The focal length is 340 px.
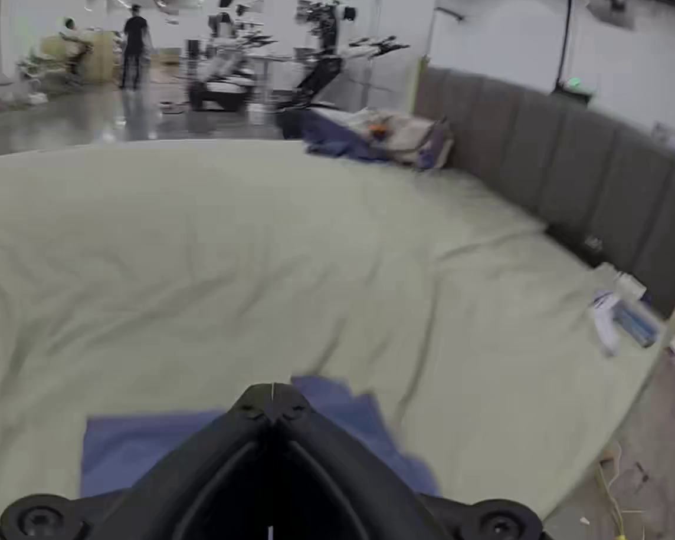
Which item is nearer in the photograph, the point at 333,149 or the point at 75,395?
the point at 75,395

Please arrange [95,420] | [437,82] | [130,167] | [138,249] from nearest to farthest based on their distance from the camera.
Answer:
1. [95,420]
2. [138,249]
3. [130,167]
4. [437,82]

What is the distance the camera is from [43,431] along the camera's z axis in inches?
8.04

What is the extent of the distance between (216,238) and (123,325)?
21.4 centimetres

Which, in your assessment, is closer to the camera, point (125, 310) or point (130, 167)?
point (125, 310)

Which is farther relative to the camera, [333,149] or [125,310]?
[333,149]

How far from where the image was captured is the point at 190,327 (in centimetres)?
34.3

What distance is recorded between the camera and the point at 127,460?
0.208 m

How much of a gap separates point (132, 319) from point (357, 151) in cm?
84.7

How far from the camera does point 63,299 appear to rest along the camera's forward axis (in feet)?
1.157

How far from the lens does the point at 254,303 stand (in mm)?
385

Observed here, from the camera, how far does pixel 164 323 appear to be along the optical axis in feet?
1.126

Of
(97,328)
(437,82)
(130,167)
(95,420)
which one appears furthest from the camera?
(437,82)

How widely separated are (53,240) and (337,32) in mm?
2574

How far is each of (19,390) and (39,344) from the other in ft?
0.235

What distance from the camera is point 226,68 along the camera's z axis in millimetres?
3370

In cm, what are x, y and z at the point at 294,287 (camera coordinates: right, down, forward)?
(-5.3, 2.2, 41.2)

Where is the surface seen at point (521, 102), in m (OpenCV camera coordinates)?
(0.562, -0.467, 0.823)

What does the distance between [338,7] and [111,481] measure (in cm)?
285.3

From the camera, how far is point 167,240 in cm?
48.7

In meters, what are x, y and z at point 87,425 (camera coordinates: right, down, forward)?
(-0.217, 0.149, 0.224)

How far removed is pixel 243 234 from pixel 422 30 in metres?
2.811

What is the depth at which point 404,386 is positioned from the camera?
0.995 ft
